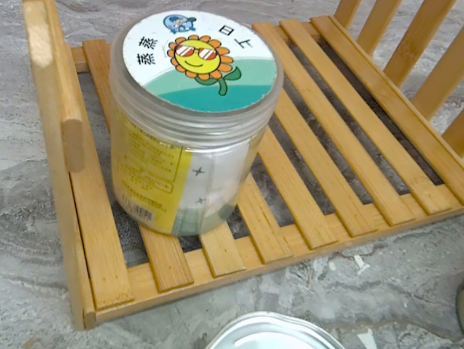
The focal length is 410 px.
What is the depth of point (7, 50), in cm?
34.8
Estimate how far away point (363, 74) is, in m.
0.342
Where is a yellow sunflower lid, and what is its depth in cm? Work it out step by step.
Position in the image: (200, 60)
Edges: (125, 36), (273, 86)
Apparent span = sqrt((273 - 125)**2 + (86 - 36)**2) = 156 px
Actual span ~ 7.3 cm
Depth = focal length * actual span / apparent span = 410 * 7.3 / 156 = 19.2 cm
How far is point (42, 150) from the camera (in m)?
0.287
